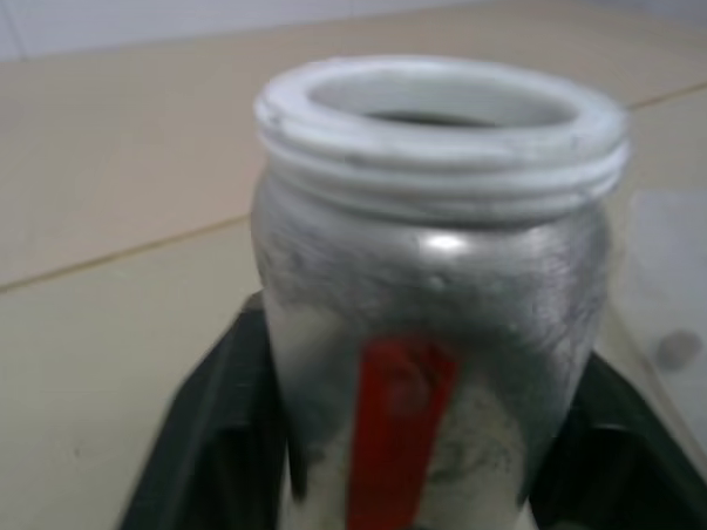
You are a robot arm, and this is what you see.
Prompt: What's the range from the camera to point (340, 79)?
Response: Somewhere near 6.5cm.

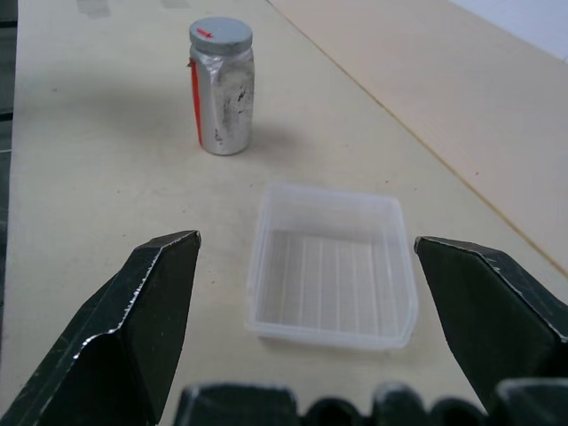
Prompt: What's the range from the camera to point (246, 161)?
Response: Somewhere near 33.5cm.

